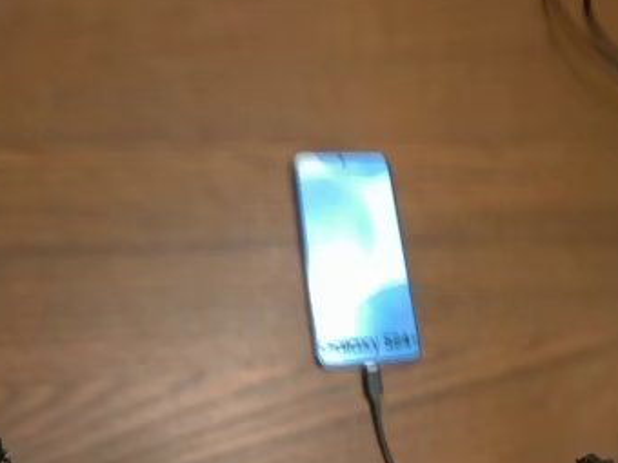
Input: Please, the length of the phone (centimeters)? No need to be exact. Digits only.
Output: 16
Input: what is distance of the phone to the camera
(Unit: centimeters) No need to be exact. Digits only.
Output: 43
